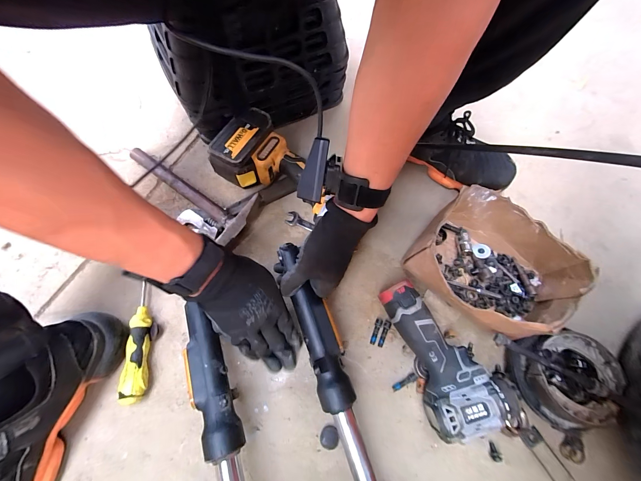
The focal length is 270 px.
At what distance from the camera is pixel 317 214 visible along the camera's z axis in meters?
0.437

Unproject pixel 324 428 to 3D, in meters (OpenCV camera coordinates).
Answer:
(0.006, 0.246, 0.357)

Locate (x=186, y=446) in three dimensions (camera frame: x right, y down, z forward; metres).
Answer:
(-0.168, 0.259, 0.343)

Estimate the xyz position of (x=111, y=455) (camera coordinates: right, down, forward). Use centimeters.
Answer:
(-25.9, 26.7, 33.9)

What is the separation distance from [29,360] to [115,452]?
16.0 cm

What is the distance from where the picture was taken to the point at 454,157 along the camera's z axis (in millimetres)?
450

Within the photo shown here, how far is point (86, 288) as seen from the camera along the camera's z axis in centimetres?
42.1

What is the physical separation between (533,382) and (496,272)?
156mm

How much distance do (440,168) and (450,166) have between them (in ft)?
0.060

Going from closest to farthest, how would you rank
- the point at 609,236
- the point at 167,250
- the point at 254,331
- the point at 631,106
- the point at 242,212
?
the point at 167,250
the point at 254,331
the point at 242,212
the point at 609,236
the point at 631,106

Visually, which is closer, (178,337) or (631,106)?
(178,337)

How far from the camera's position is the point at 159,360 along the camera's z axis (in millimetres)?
382

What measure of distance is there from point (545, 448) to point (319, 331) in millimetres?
335

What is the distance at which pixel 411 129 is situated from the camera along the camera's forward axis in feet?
0.777

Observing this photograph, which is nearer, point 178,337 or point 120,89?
point 178,337

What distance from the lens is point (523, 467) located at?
0.355 meters

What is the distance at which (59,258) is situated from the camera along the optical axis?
17.31 inches

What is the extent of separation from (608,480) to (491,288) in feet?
0.849

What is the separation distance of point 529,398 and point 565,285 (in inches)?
6.34

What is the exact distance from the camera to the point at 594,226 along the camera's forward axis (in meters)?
0.516

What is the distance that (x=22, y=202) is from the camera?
0.526 feet

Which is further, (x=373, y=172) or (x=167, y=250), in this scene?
(x=373, y=172)

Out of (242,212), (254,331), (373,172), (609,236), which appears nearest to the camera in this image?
(373,172)
